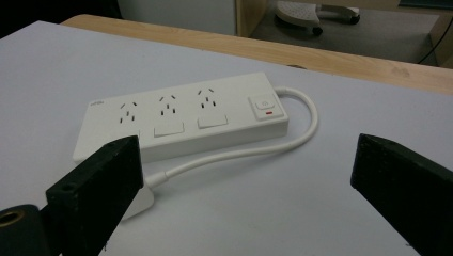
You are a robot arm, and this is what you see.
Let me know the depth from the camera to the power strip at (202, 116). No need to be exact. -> Roughly 24 centimeters
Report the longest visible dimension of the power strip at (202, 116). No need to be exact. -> Roughly 21 centimeters
